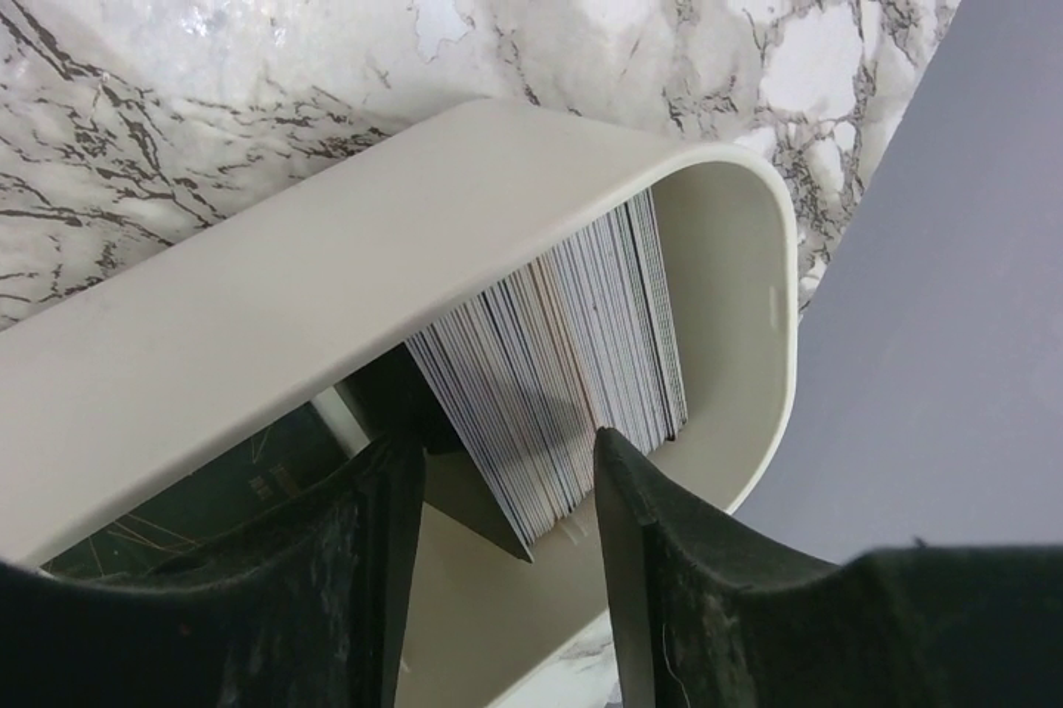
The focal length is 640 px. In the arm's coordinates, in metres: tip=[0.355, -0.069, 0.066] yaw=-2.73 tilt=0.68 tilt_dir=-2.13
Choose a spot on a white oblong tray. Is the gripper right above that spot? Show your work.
White oblong tray: at (76, 412)
Where the gripper would land: (506, 439)
Error right in the image ≈ -0.075 m
Error up in the image ≈ 0.035 m
Image right, in the arm's axes = (cos(yaw), sin(yaw)) = (cos(-2.73), sin(-2.73)) = (-0.916, -0.400)
Image up, in the arm's axes = (-sin(yaw), cos(yaw)) = (0.400, -0.916)
Move = error right × image right + error up × image up = -0.075 × (-0.916, -0.400) + 0.035 × (0.400, -0.916) = (0.083, -0.002) m
Goal = tip + move = (0.355, -0.069) + (0.083, -0.002) = (0.438, -0.071) m
Distance to move = √(0.083² + (-0.002)²) = 0.083 m
Lined up (within 0.02 m)? 0.083 ≥ 0.02, so no
